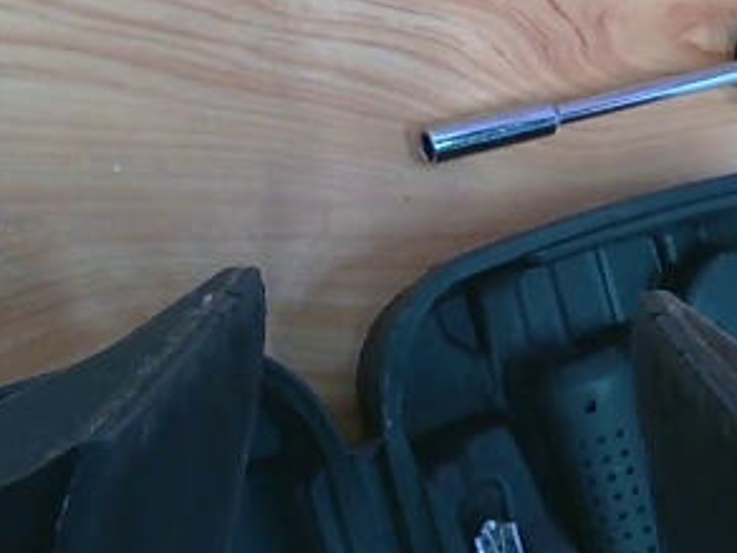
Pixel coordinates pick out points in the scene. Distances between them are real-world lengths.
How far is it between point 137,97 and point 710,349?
14.0cm

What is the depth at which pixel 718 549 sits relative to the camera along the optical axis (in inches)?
3.80

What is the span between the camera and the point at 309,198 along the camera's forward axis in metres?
0.22

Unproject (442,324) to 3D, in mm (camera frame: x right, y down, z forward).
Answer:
(17, 11, 226)

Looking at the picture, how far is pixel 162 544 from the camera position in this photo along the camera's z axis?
101 mm

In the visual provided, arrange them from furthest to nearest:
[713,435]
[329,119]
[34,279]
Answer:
[329,119], [34,279], [713,435]

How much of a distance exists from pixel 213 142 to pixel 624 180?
10.9cm

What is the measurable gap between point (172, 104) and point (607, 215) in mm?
97

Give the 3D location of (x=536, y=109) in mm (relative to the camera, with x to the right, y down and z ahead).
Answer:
(41, -41, 238)

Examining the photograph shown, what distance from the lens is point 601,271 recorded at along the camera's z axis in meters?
0.24

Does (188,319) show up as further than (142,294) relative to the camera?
No

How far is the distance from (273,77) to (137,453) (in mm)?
142

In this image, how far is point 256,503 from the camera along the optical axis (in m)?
0.20

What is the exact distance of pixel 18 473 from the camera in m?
0.08

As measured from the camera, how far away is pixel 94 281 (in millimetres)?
206

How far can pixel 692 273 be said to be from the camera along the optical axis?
24.0 centimetres

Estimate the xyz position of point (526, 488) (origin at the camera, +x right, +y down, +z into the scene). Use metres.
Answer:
(0.034, 0.046, 0.217)

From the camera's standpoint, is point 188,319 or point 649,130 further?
point 649,130

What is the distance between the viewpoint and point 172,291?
21.2 cm

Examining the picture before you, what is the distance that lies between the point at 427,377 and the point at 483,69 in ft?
0.25

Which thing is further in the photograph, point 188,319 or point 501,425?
point 501,425

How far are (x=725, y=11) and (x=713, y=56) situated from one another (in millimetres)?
15

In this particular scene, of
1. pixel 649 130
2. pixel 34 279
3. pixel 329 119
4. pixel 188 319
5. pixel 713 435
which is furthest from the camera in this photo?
pixel 649 130
